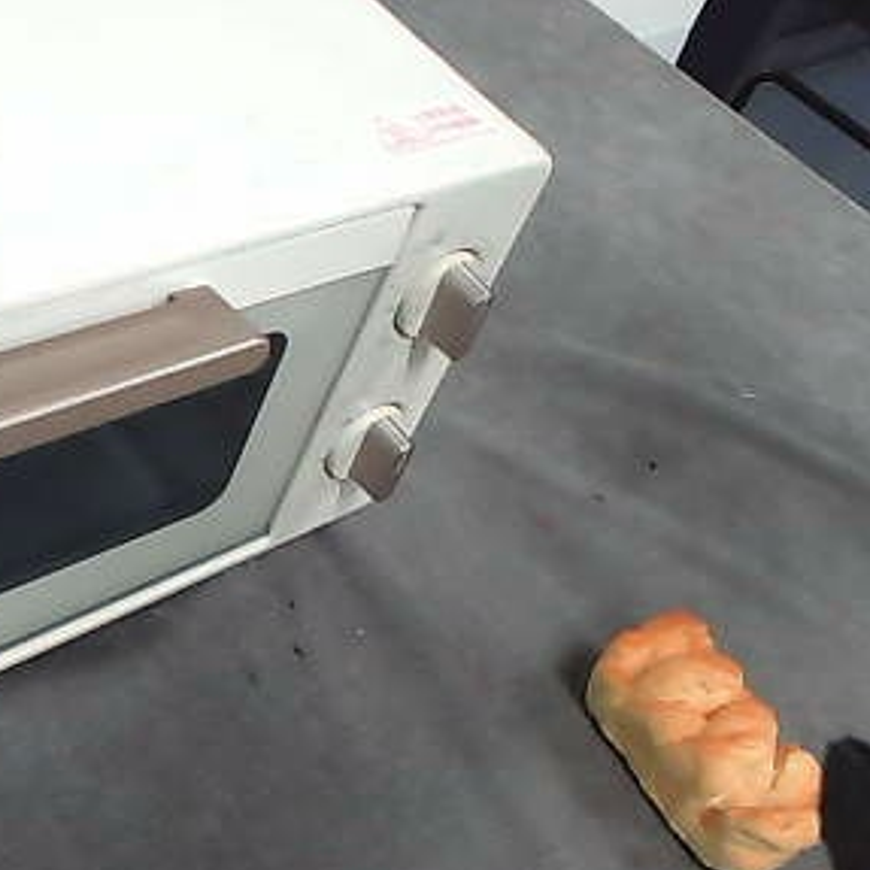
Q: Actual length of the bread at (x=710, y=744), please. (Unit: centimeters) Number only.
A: 10.3
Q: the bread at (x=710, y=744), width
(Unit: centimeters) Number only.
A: 5.8
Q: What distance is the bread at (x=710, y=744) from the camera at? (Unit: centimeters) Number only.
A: 51.4
